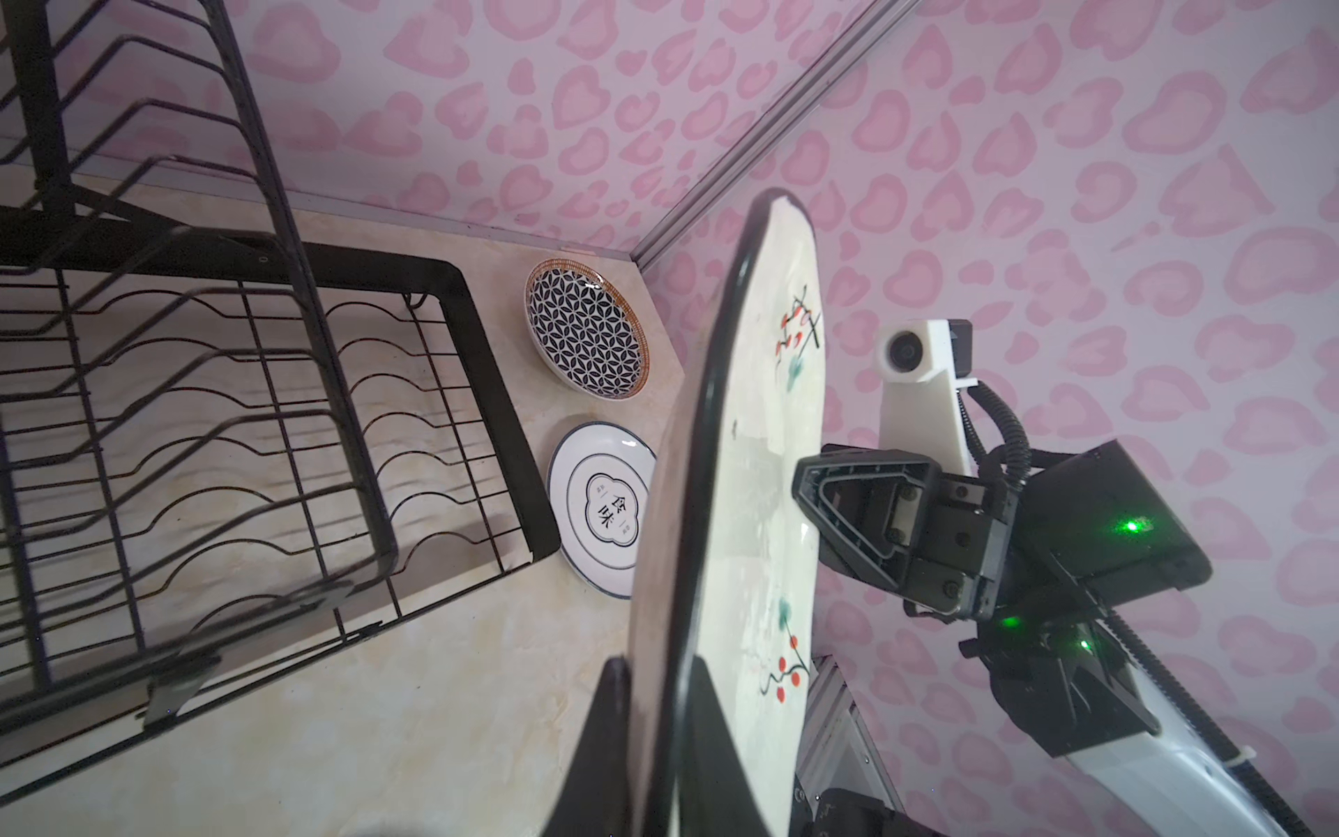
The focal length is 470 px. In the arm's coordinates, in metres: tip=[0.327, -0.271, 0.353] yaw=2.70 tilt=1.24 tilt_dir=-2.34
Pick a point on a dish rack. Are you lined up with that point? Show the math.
Dish rack: at (501, 412)
Where the gripper would land if it went straight down: (288, 758)
Gap right in the picture ≈ 0.062 m
Gap up in the picture ≈ 0.254 m
Picture right, in the arm's axes = (cos(yaw), sin(yaw)) = (cos(2.70), sin(2.70)) = (-0.904, 0.427)
Picture up, in the arm's axes = (-sin(yaw), cos(yaw)) = (-0.427, -0.904)
Move = gap right · picture right + gap up · picture up = 0.062 · (-0.904, 0.427) + 0.254 · (-0.427, -0.904) = (-0.165, -0.203) m
Target = tip + move = (0.327, -0.271) + (-0.165, -0.203) = (0.162, -0.474) m
Length of the move = √((-0.165)² + (-0.203)²) = 0.262 m
Lined up (within 0.02 m)? 0.262 ≥ 0.02, so no
